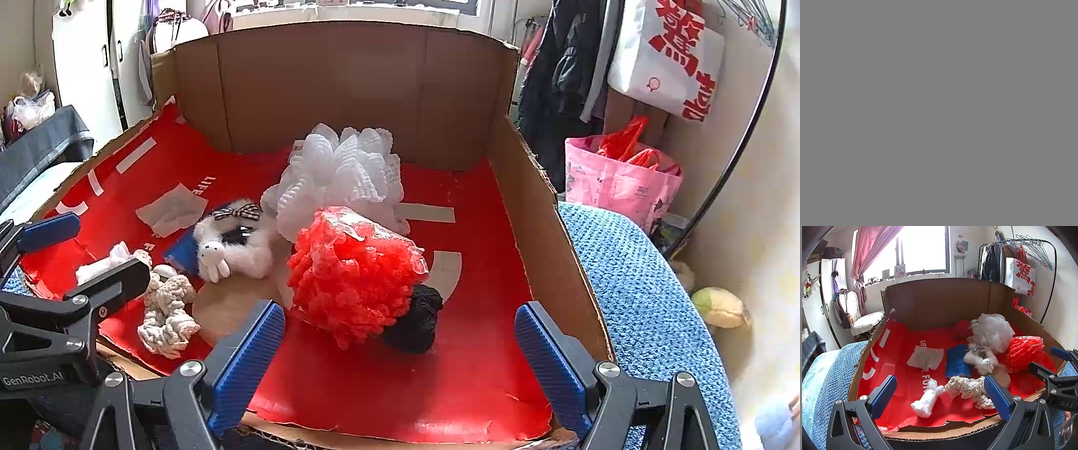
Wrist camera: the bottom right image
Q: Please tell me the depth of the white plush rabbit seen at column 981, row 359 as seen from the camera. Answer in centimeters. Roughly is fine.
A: Somewhere near 16 centimeters.
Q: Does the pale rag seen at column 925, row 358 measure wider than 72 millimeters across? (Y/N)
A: N.
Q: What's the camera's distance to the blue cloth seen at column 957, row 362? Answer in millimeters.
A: Estimated at 170 millimeters.
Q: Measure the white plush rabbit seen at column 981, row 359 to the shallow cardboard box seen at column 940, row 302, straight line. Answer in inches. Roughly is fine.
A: Around 7 inches, point to point.
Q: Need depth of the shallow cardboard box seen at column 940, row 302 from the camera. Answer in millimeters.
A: Approximately 257 millimeters.
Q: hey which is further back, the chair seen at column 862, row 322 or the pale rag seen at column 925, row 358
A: The chair sits farther back.
